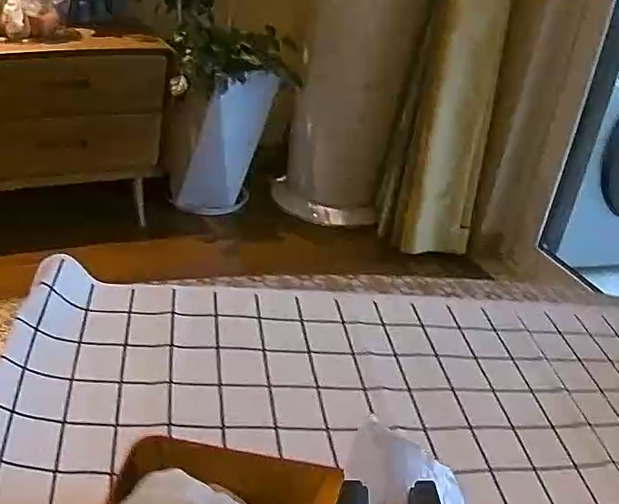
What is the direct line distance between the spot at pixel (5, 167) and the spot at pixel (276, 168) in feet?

2.8 ft

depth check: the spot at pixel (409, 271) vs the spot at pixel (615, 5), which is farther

the spot at pixel (409, 271)

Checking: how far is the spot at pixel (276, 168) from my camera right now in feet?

6.8 ft

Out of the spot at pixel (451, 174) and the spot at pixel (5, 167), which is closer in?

the spot at pixel (5, 167)

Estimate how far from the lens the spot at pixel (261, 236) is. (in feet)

6.0 ft

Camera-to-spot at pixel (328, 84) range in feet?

5.9 ft

